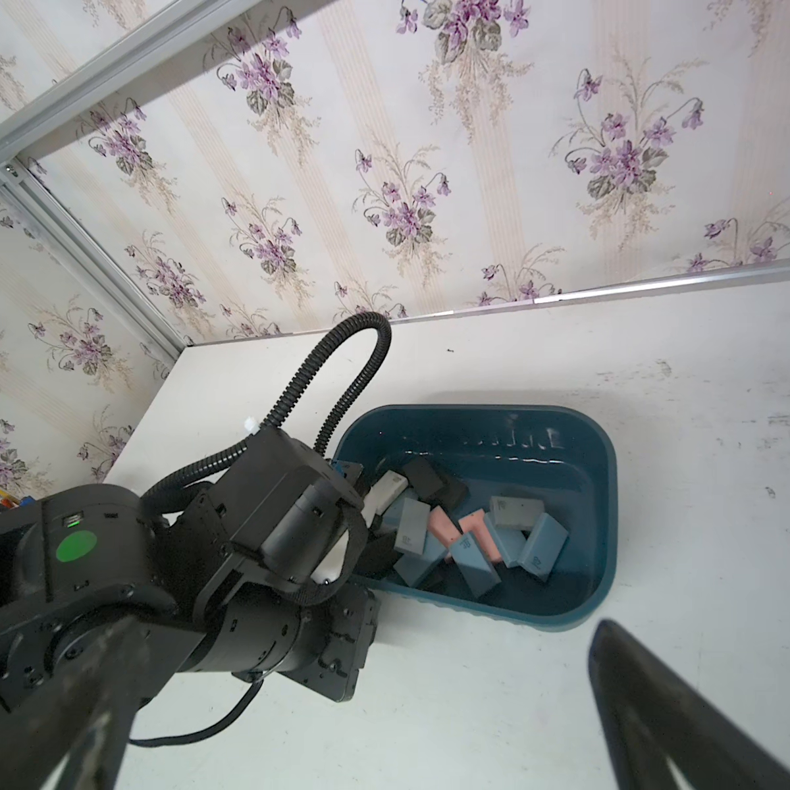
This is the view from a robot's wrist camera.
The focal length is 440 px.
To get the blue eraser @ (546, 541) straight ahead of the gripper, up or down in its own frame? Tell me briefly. Move down.
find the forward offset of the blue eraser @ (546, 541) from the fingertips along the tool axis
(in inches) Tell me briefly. Around 8.2 in forward.
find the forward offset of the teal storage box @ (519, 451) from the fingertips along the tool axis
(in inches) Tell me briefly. About 11.3 in along the axis.
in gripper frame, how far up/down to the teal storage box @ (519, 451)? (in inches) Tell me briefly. Shift 5.6 in down.
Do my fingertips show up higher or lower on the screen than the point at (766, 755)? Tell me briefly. The fingertips are higher in the photo.
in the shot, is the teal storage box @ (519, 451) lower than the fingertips No.
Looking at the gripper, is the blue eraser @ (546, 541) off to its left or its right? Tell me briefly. Right.
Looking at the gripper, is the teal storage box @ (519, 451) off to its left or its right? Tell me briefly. Going by the photo, right.
